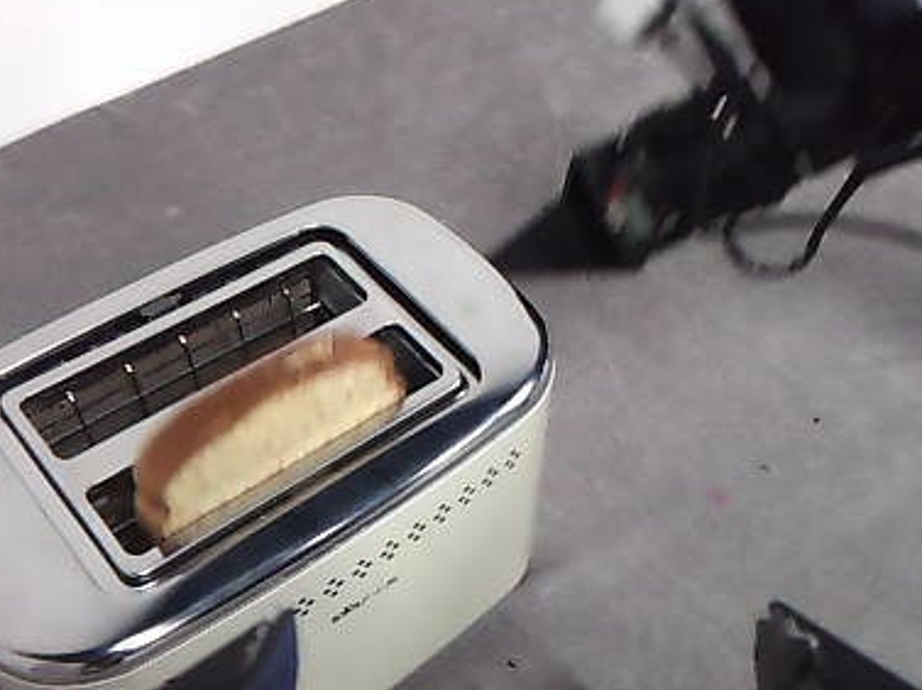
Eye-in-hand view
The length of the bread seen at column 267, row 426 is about 11 centimeters.
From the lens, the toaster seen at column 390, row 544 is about 43 centimeters away.
